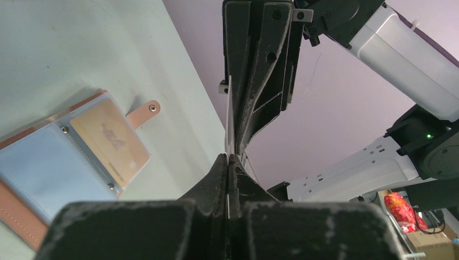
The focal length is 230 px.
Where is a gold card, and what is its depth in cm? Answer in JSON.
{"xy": [105, 132], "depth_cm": 24.3}
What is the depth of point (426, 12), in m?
0.501
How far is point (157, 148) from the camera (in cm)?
34.6
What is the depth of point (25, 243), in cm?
16.7
